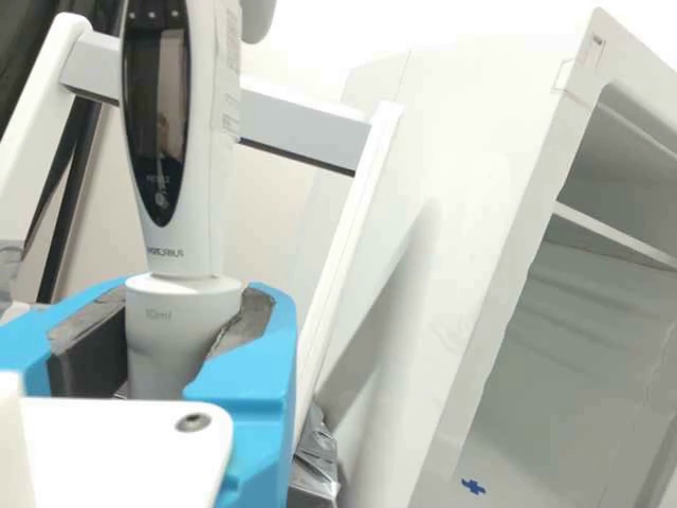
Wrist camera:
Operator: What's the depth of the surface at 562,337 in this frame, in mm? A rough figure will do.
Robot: Approximately 580 mm.
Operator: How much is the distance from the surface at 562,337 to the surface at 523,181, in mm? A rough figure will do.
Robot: Approximately 347 mm.
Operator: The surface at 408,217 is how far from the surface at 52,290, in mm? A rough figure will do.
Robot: Approximately 1068 mm.
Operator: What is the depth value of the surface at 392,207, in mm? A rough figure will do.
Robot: Approximately 437 mm.
